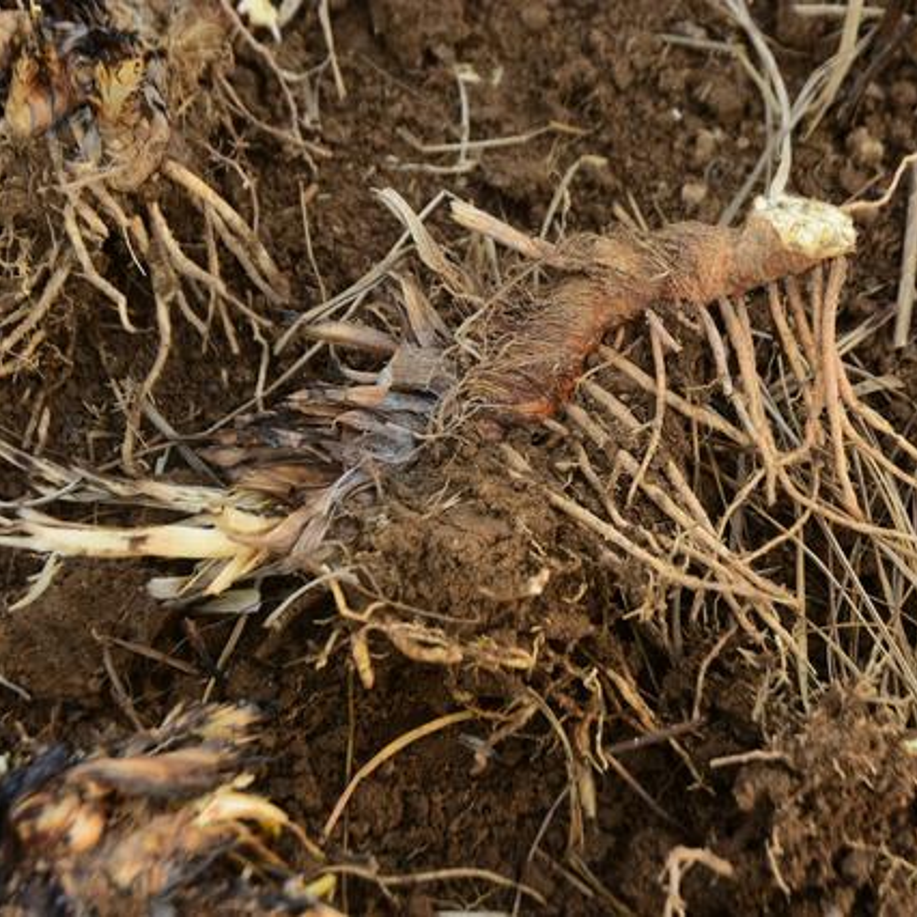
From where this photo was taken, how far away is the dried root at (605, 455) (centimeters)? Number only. 37.0
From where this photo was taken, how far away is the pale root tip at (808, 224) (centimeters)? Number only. 37.1
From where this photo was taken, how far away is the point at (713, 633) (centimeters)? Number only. 37.2
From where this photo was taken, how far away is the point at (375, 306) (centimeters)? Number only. 39.4
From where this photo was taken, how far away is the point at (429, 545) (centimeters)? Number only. 35.1
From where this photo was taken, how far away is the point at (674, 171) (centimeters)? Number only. 42.8
